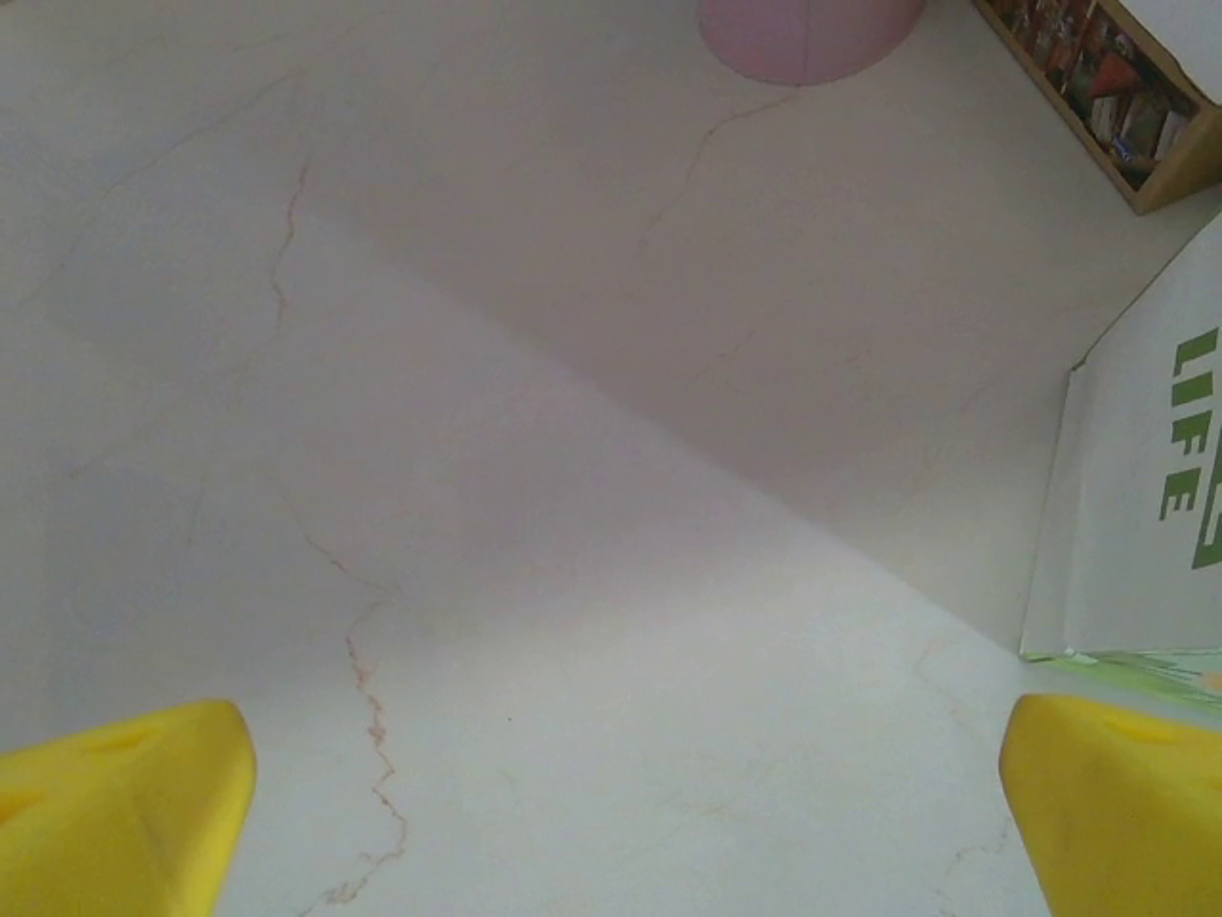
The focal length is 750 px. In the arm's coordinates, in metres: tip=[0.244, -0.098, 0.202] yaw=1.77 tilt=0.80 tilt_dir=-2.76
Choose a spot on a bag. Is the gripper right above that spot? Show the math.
Bag: pixel (1146, 499)
Where the gripper would land: (722, 726)
Offset right in the image ~ 0.111 m
Offset up in the image ~ 0.052 m
Image right, in the arm's axes = (cos(yaw), sin(yaw)) = (cos(1.77), sin(1.77)) = (-0.198, 0.980)
Image up, in the arm's axes = (-sin(yaw), cos(yaw)) = (-0.980, -0.198)
Move = offset right * image right + offset up * image up = 0.111 * (-0.198, 0.980) + 0.052 * (-0.980, -0.198) = (-0.073, 0.098) m
New position = tip + move = (0.244, -0.098) + (-0.073, 0.098) = (0.171, 0.000) m
Length of the move = sqrt((-0.073)**2 + 0.098**2) = 0.122 m
Lined up (within 0.02 m)? 0.122 >= 0.02, so no
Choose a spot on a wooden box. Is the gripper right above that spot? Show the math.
Wooden box: pixel (1108, 106)
Where the gripper would land: (722, 726)
Offset right in the image ~ 0.158 m
Offset up in the image ~ 0.218 m
Image right, in the arm's axes = (cos(yaw), sin(yaw)) = (cos(1.77), sin(1.77)) = (-0.198, 0.980)
Image up, in the arm's axes = (-sin(yaw), cos(yaw)) = (-0.980, -0.198)
Move = offset right * image right + offset up * image up = 0.158 * (-0.198, 0.980) + 0.218 * (-0.980, -0.198) = (-0.245, 0.112) m
New position = tip + move = (0.244, -0.098) + (-0.245, 0.112) = (-0.001, 0.014) m
Length of the move = sqrt((-0.245)**2 + 0.112**2) = 0.269 m
Lined up (within 0.02 m)? 0.269 >= 0.02, so no
